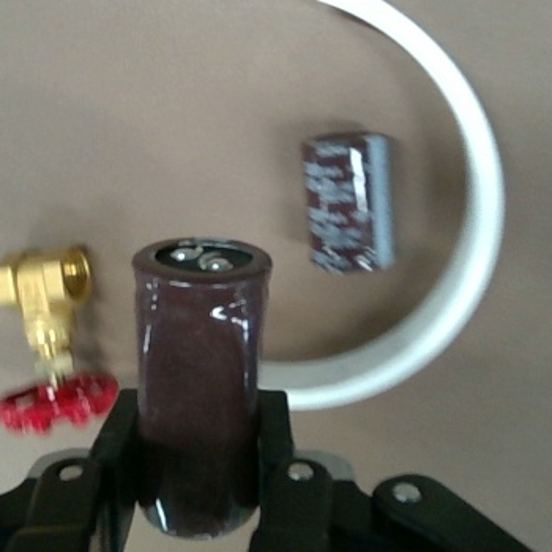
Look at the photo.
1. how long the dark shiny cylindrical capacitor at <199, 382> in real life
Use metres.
0.066m
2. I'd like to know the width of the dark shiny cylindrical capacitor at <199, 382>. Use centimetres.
2.6cm
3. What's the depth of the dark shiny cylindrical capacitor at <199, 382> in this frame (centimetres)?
12.8cm
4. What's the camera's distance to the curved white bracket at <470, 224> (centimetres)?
22.6cm
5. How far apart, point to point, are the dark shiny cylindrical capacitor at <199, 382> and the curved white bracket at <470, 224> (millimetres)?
140mm
